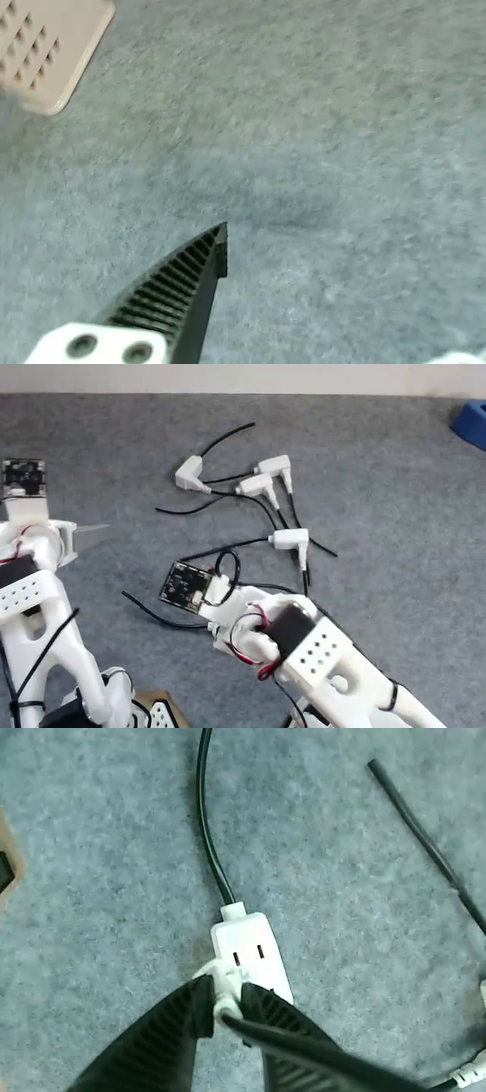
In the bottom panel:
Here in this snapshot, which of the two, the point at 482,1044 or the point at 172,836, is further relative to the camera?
the point at 482,1044

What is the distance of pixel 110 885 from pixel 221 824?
61mm

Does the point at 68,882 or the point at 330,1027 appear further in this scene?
the point at 330,1027

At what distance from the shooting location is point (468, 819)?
0.212m

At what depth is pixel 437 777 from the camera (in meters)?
0.209

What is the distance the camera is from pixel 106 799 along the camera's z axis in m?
0.188

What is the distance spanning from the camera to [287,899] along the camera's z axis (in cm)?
20.0

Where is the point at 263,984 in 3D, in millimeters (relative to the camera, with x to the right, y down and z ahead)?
(10, 34, 180)

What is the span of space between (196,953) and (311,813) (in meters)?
0.093

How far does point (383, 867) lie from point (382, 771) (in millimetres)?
49

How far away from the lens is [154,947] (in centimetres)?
19.2

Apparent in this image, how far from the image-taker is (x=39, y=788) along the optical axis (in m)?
0.184

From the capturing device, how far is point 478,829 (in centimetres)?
21.3

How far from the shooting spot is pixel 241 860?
19.7 centimetres

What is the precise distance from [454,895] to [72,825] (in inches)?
7.85

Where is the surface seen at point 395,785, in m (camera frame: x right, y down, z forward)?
(0.081, -0.066, 0.206)

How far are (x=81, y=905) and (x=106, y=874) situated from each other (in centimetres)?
1.9

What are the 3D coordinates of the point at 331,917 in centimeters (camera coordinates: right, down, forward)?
(4.6, 0.4, 20.4)

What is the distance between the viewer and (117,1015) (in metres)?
0.191

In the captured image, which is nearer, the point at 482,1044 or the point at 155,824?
the point at 155,824

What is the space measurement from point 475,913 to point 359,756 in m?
0.105
